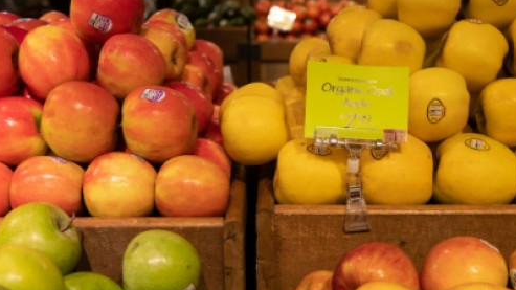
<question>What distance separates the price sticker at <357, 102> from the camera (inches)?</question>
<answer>Depth: 29.0 inches.</answer>
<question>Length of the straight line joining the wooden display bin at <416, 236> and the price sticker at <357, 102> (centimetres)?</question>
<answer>approx 14.7 centimetres</answer>
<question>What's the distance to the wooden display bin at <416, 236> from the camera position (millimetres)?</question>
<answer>Looks like 728 millimetres.</answer>
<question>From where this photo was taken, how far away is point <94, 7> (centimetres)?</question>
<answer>Roughly 80.4 centimetres.</answer>
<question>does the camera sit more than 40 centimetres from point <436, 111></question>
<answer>Yes.</answer>
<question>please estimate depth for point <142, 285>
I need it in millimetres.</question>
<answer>Looks like 644 millimetres.</answer>
